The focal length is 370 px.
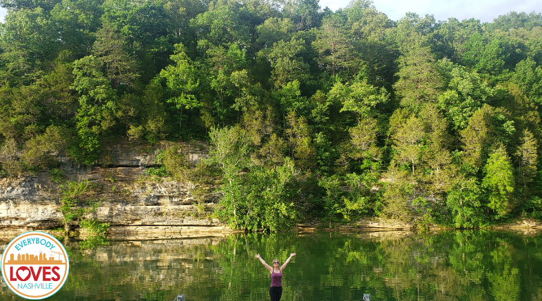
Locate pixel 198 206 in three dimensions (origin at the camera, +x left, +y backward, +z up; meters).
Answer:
(6.26, -31.91, -4.83)

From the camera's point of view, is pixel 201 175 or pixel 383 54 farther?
pixel 383 54

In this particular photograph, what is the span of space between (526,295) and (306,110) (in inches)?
1183

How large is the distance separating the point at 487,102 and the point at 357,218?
75.6 feet

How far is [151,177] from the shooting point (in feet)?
110

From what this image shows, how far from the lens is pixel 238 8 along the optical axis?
61.3 m

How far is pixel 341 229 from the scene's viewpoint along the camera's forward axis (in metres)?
33.2

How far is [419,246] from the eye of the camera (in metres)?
23.6

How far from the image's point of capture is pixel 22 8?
42742 mm

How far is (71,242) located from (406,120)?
3229cm

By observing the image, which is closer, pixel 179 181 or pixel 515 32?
pixel 179 181

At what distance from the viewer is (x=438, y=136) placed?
3684cm

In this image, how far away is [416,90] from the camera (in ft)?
138

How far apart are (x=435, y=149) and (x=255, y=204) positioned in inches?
721

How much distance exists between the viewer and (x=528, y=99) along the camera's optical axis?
143ft

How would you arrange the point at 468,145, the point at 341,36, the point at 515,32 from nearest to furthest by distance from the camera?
1. the point at 468,145
2. the point at 341,36
3. the point at 515,32

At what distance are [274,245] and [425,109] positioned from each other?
24624mm

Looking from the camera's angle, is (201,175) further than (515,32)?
No

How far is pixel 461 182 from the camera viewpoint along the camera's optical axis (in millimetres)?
33251

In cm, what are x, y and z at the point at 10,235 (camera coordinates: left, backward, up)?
(2068, -2933, -673)

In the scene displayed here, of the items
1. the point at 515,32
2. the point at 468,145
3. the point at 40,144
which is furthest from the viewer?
the point at 515,32

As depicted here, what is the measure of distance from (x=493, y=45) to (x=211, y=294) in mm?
55616

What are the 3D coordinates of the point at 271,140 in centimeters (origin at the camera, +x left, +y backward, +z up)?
(0, -3582, 100)
